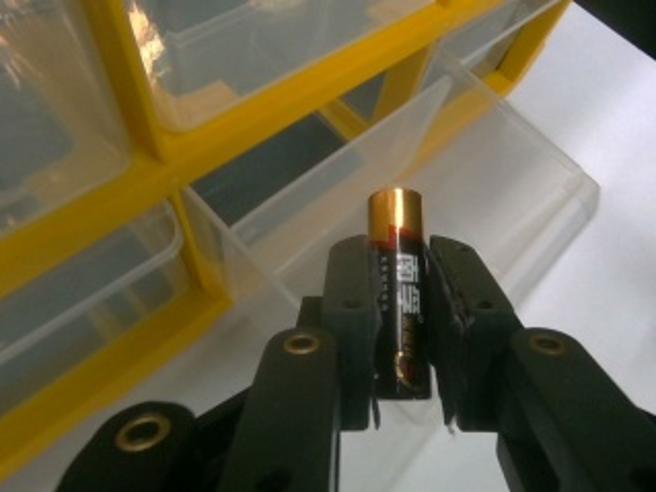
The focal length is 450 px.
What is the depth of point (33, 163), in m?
0.097
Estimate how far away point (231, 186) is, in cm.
24.2
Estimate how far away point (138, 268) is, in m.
0.127
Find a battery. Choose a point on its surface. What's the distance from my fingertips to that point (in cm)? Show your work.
Where the fingertips would meet: pixel (393, 276), depth ~ 11.4 cm
Battery: pixel (402, 375), depth ~ 8.5 cm
Ahead = object depth - fingertip depth = 8.5 - 11.4 = -2.9 cm
Right of the fingertips ~ -0.1 cm
Down from the fingertips ~ 1.7 cm
Straight-line distance = sqrt(ahead**2 + right**2 + down**2) = sqrt((-2.9)**2 + (-0.1)**2 + 1.7**2) = 3.4 cm
